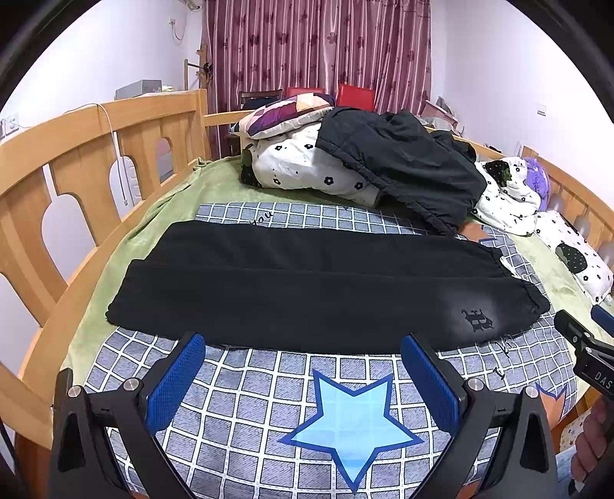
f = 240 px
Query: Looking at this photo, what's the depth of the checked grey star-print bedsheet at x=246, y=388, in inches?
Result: ~10.9 inches
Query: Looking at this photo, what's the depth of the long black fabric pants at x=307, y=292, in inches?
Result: ~15.1 inches
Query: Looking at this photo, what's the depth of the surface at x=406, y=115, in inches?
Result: ~24.0 inches
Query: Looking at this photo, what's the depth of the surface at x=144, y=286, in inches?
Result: ~14.7 inches
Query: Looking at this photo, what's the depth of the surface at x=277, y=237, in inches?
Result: ~20.7 inches
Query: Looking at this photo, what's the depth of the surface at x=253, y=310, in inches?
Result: ~14.4 inches
